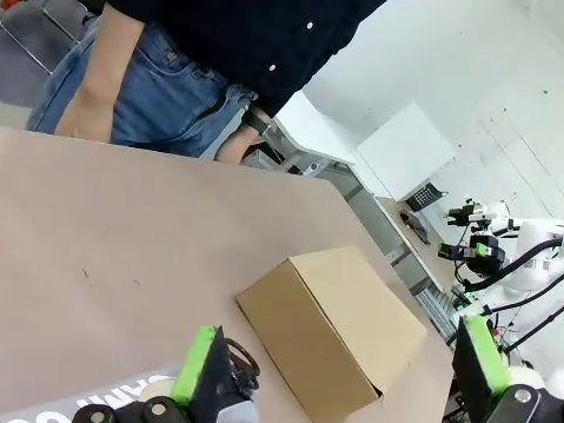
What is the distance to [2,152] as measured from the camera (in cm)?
33.9

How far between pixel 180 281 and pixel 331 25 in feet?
1.56

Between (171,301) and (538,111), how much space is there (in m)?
3.36

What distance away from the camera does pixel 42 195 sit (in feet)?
1.16

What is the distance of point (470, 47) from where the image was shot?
303.8cm

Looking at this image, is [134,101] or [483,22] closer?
[134,101]

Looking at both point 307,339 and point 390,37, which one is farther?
point 390,37

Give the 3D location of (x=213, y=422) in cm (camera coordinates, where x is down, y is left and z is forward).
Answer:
(6.5, 2.2, 12.0)

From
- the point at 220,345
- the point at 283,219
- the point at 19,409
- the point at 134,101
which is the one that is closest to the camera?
the point at 220,345

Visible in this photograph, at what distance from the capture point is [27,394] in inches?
9.15

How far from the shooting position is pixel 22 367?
243 millimetres

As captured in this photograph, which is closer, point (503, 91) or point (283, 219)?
point (283, 219)

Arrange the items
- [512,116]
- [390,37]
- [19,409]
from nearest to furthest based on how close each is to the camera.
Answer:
[19,409]
[390,37]
[512,116]

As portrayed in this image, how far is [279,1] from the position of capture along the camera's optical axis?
57.1cm

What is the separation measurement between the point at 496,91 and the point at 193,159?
10.220 feet

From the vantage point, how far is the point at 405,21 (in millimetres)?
2550

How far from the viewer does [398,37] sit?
8.776 feet

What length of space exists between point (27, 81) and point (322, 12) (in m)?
1.80

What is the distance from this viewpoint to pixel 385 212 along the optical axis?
1.98 m

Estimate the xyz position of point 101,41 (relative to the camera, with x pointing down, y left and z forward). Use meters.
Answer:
(-0.237, 0.259, 0.535)

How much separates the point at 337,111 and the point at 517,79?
58.84 inches

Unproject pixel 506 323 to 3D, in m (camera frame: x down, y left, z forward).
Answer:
(0.746, -1.460, 2.459)

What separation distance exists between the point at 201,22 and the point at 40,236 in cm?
39.7
